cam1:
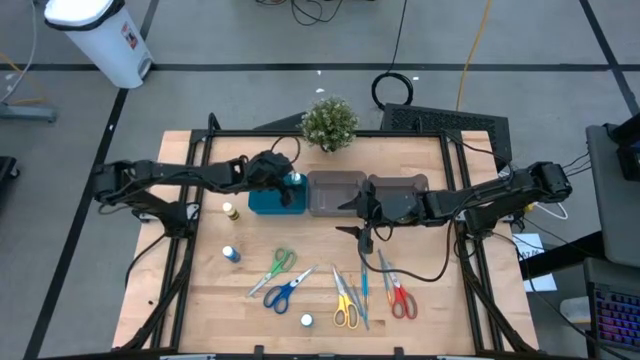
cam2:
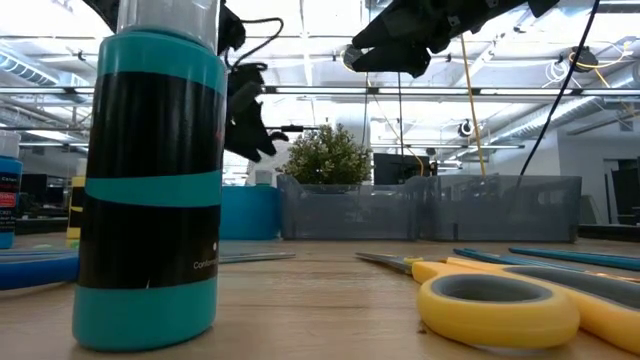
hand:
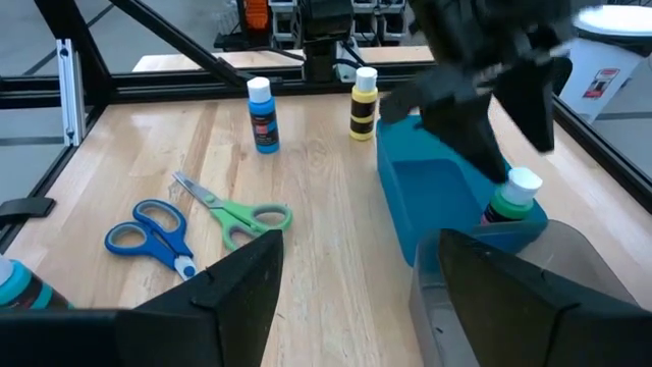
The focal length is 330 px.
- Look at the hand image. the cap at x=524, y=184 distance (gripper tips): 23 centimeters
